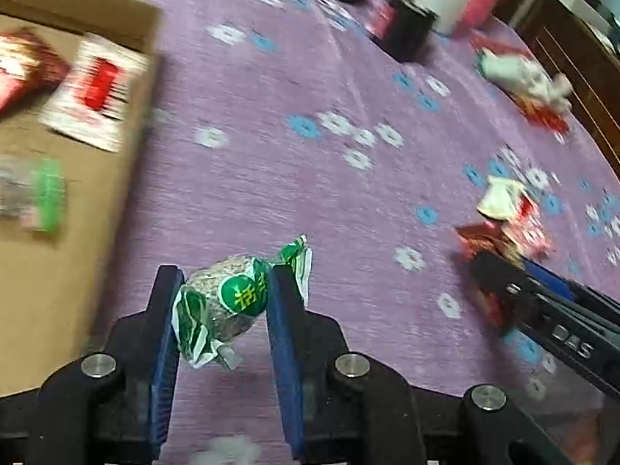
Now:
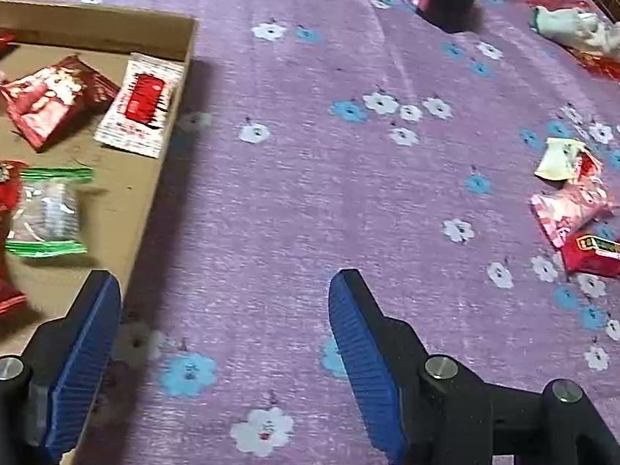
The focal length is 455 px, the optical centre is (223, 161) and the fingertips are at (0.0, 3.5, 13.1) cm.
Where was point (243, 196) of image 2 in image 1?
[197, 203]
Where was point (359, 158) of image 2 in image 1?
[314, 176]
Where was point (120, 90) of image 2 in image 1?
[71, 71]
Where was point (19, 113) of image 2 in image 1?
out of view
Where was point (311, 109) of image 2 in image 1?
[267, 120]
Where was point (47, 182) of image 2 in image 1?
out of view
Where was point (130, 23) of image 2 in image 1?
[91, 2]
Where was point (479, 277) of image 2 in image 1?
[430, 306]
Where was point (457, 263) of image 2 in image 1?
[409, 291]
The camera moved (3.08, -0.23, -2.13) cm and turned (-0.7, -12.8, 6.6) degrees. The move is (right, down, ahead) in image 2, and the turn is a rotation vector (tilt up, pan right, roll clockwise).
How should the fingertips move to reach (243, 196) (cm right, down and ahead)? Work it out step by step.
Same point in image 1: (197, 203)
Lens distortion: small
Corrected for the turn = (197, 203) rotated by (0.7, 12.8, -6.6) degrees = (304, 195)
Parallax in x = 304 - 243 = 61 px
Pixels from centre = 304 - 223 = 81 px
Depth = (focal length * move right - pixels from centre * move ahead) / parallax = (455 * 3.08 - 81 * (-2.13)) / 61 = (1401.4 - (-172.53)) / 61 = 1573.93 / 61 = 25.8 cm
Right of the camera = (x - centre x) * depth / focal length = (243 - 223) * 25.8 / 455 = 1.1 cm
Down from the camera = (y - centre y) * depth / focal length = (196 - 161) * 25.8 / 455 = 2.0 cm
From the fingertips = (right, down, depth) - fingertips = (1.1, 2.0, 25.8) - (0.0, 3.5, 13.1) = (1.1, -1.5, 12.7) cm
Is that point where the fingertips would close? no
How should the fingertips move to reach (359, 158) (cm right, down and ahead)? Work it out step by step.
Same point in image 1: (314, 176)
Lens distortion: small
Corrected for the turn = (314, 176) rotated by (0.7, 12.8, -6.6) degrees = (427, 154)
Parallax in x = 427 - 359 = 68 px
Pixels from centre = 427 - 223 = 204 px
Depth = (focal length * move right - pixels from centre * move ahead) / parallax = (455 * 3.08 - 204 * (-2.13)) / 68 = (1401.4 - (-434.52)) / 68 = 1835.92 / 68 = 27.0 cm
Right of the camera ≈ 8.3 cm
Down from the camera ≈ -0.2 cm
From the fingertips = (right, down, depth) - fingertips = (8.3, -0.2, 27.0) - (0.0, 3.5, 13.1) = (8.3, -3.7, 13.9) cm
Is that point where the fingertips would close? no
